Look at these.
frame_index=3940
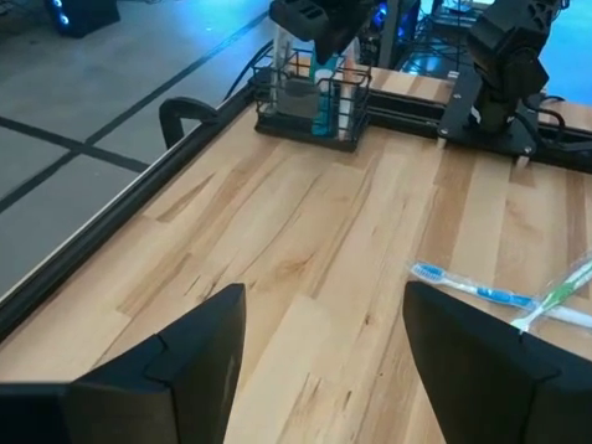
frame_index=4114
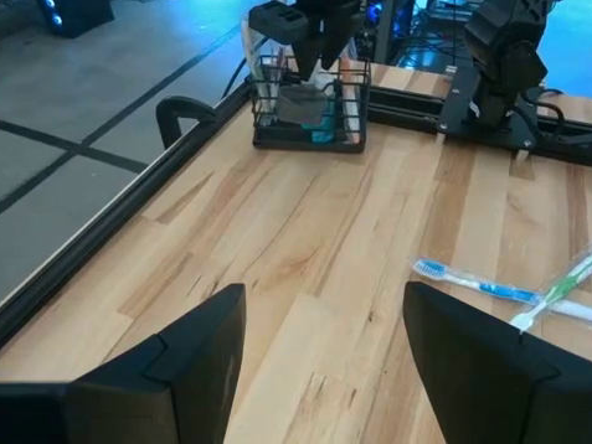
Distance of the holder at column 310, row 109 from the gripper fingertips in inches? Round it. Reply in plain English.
Around 17 inches to the holder at column 310, row 109.
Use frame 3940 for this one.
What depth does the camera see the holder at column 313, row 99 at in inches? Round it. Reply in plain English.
It's roughly 20 inches from the lens.
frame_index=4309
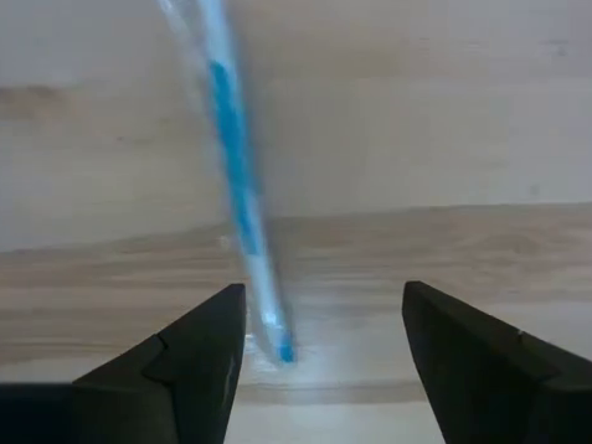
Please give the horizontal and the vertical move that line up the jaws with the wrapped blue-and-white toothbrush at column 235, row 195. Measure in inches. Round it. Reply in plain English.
1 inch to the left and 1 inch up in the tool frame.
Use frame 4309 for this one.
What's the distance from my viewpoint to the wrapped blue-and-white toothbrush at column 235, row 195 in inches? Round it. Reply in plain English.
Roughly 5 inches.
